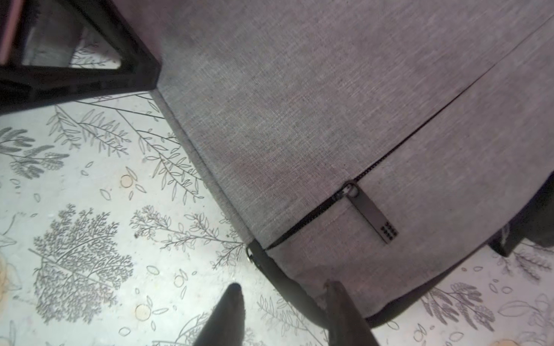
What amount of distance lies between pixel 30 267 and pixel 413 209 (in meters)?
0.223

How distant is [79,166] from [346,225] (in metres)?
0.164

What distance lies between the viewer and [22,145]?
158 mm

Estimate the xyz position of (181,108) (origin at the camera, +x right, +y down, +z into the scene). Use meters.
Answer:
(-0.057, -0.037, 0.153)

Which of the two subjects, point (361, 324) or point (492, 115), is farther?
point (492, 115)

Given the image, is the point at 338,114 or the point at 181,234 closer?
the point at 338,114

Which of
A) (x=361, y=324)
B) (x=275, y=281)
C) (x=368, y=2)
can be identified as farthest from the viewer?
(x=275, y=281)

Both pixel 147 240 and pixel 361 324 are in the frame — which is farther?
pixel 147 240

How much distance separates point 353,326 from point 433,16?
143 millimetres

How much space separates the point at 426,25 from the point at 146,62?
0.491 feet

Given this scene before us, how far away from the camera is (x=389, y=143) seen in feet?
0.432

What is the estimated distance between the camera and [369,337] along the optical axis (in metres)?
0.071

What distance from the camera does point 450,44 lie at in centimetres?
12.8

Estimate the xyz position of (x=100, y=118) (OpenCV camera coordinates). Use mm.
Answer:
(-110, -32, 160)

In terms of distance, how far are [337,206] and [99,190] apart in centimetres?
14.3

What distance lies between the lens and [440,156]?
0.439ft

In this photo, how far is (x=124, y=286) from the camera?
0.156 meters

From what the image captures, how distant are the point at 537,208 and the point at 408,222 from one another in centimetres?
7.4

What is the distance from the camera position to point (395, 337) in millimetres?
157

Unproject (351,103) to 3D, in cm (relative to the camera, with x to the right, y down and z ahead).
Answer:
(3.9, -3.4, 13.1)

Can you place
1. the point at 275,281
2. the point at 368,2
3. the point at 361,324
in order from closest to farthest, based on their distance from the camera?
the point at 361,324, the point at 368,2, the point at 275,281

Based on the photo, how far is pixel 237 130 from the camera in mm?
148

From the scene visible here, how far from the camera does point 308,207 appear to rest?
14.5 centimetres
